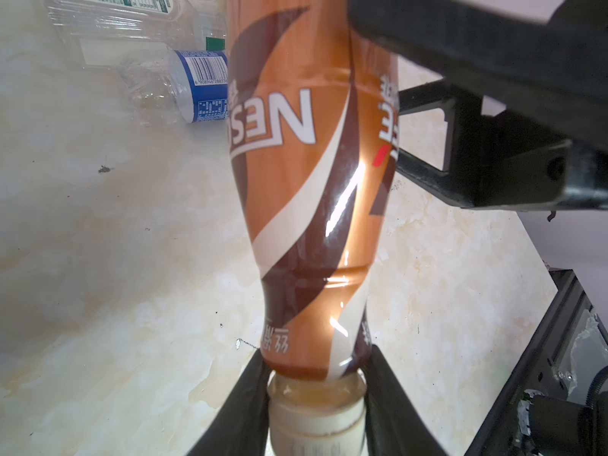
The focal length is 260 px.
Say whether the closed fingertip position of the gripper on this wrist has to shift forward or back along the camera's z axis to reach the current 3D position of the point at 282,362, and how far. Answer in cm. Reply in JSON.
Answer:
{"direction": "back", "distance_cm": 2.3}

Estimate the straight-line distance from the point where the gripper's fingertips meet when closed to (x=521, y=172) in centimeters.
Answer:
10.8

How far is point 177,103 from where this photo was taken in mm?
220

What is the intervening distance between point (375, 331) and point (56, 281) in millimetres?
284

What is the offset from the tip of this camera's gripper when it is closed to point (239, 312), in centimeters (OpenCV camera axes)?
(-6.1, 2.4, 13.9)

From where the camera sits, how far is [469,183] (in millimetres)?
127

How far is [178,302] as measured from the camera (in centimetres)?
21.9

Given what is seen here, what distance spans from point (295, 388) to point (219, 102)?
231 millimetres

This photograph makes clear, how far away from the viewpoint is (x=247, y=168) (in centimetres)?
7.0

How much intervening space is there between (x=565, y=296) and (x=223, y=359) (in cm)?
59.7

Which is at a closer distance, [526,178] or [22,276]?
[526,178]

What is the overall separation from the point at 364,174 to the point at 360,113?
0.01m

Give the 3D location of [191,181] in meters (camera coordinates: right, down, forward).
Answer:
(-0.107, -0.043, 0.247)

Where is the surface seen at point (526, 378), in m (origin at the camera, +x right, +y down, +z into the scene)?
(0.311, 0.196, 0.349)

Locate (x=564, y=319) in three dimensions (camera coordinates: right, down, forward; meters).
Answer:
(0.455, 0.150, 0.428)

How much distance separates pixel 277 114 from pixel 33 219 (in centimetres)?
23.6

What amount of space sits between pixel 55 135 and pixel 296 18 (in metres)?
0.26

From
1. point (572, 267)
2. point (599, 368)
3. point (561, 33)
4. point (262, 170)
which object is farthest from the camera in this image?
point (572, 267)

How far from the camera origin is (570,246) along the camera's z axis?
1.553ft

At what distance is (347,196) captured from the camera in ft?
0.21

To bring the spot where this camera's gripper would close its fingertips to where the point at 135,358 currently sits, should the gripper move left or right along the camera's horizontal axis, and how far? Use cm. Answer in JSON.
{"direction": "left", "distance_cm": 12.9}

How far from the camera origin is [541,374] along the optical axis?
0.36 meters

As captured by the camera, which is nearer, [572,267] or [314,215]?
[314,215]

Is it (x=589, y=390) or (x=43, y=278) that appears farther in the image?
(x=589, y=390)

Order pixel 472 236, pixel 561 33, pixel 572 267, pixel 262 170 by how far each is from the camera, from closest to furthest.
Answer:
pixel 561 33 → pixel 262 170 → pixel 472 236 → pixel 572 267

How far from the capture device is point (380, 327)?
0.29 m

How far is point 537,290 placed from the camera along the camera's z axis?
42.7 cm
